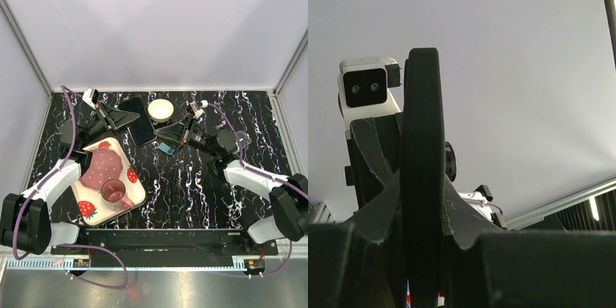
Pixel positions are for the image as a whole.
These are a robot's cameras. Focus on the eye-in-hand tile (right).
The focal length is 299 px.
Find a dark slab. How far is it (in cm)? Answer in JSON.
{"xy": [420, 181], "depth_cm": 8.2}
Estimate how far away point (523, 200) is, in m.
0.958
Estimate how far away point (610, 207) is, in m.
3.101
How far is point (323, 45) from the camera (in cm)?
75.6
